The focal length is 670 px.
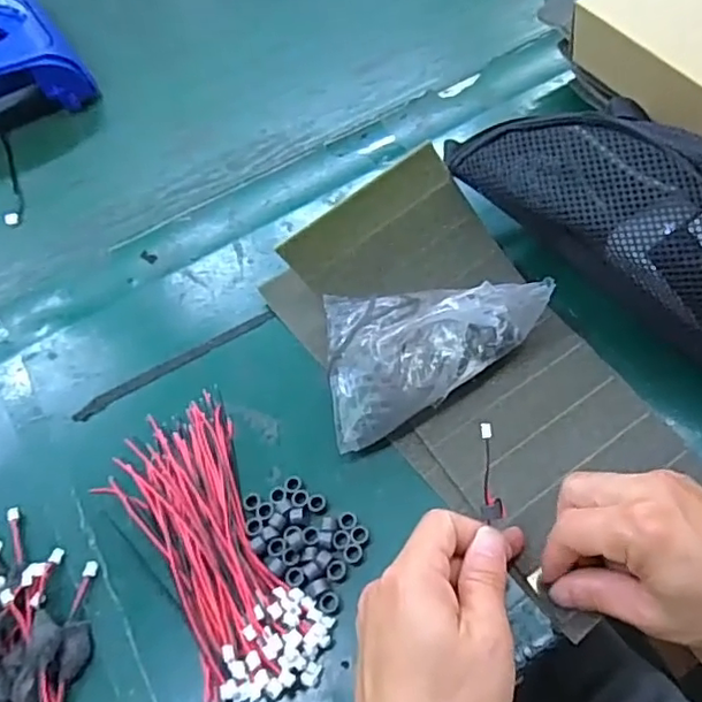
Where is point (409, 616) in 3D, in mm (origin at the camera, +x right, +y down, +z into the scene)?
(25, 108, 279)

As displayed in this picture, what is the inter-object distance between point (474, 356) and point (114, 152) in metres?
0.373

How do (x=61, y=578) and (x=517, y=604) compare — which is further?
(x=61, y=578)

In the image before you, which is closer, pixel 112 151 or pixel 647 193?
pixel 647 193

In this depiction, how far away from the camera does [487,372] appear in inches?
16.00

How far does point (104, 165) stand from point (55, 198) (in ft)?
0.152

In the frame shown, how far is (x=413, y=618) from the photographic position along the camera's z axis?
0.278 m

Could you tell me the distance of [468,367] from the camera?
39.6 cm

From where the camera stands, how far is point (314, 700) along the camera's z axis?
0.341 meters

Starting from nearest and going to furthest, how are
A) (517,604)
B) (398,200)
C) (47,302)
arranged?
(517,604), (398,200), (47,302)

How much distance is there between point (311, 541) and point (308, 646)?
0.052 metres

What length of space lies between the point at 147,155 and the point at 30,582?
34.3 centimetres

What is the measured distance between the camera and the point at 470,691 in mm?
264

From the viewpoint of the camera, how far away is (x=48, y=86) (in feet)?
1.939

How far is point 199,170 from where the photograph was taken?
0.562 metres

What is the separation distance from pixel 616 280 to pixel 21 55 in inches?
20.75

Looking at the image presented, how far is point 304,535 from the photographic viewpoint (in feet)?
1.240

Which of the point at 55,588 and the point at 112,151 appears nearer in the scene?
the point at 55,588

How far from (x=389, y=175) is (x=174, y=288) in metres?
0.176

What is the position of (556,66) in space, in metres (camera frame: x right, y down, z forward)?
(0.181, -0.250, 0.553)

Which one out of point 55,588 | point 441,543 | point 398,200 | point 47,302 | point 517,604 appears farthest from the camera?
point 47,302

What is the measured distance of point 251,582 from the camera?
0.364 meters

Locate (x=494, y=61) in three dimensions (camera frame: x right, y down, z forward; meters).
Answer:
(0.129, -0.258, 0.568)
